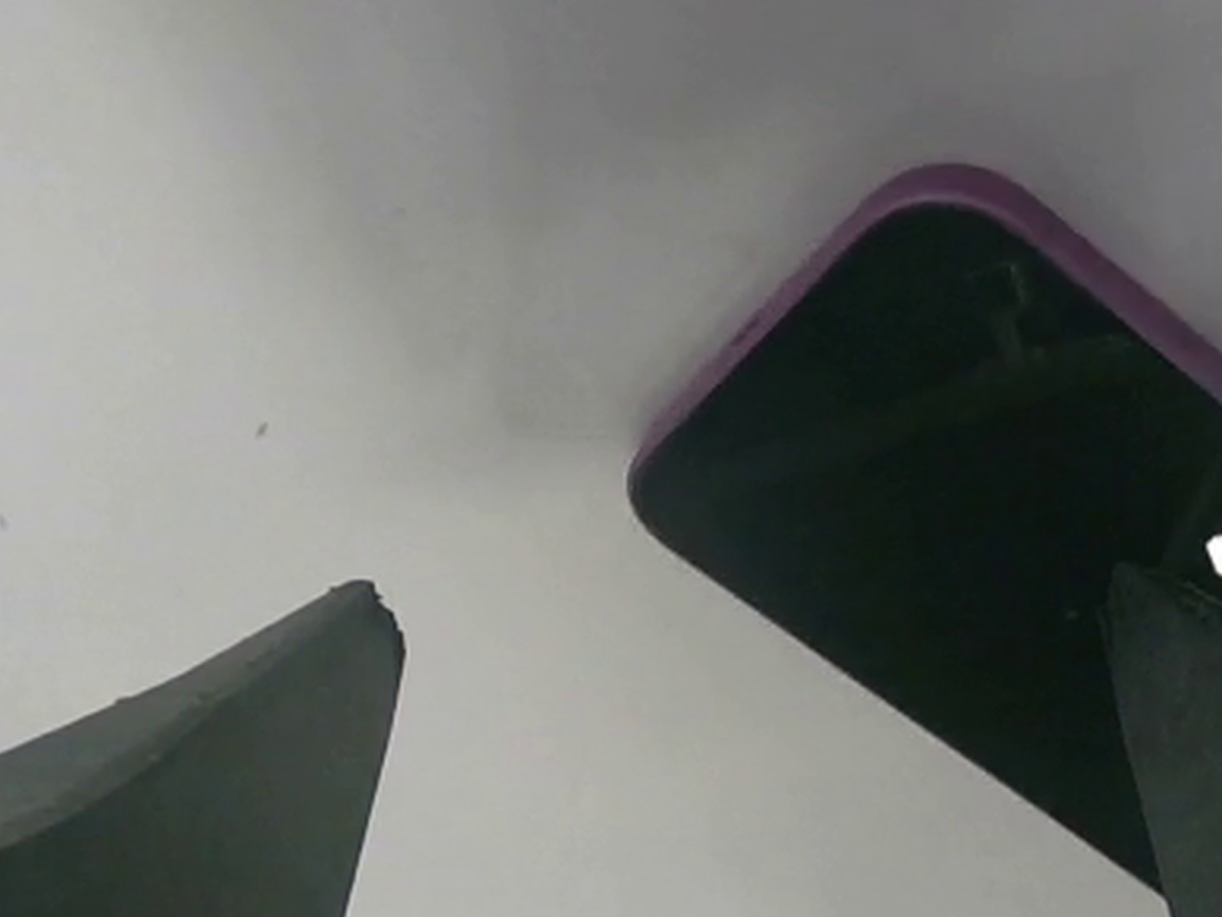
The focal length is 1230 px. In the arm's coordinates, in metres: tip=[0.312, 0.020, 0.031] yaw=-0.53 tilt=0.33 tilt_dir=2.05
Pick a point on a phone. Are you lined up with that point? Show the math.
Phone: at (959, 420)
Spot straight below the gripper: (796, 483)
Error right in the image ≈ 0.021 m
Error up in the image ≈ 0.014 m
Image right, in the arm's axes = (cos(yaw), sin(yaw)) = (cos(-0.53), sin(-0.53)) = (0.863, -0.506)
Image up, in the arm's axes = (-sin(yaw), cos(yaw)) = (0.506, 0.863)
Move = error right · image right + error up · image up = 0.021 · (0.863, -0.506) + 0.014 · (0.506, 0.863) = (0.025, 0.001) m
Target = tip + move = (0.312, 0.020) + (0.025, 0.001) = (0.337, 0.021) m
Distance to move = √(0.025² + 0.001²) = 0.025 m
Lined up (within 0.02 m)? 0.025 ≥ 0.02, so no
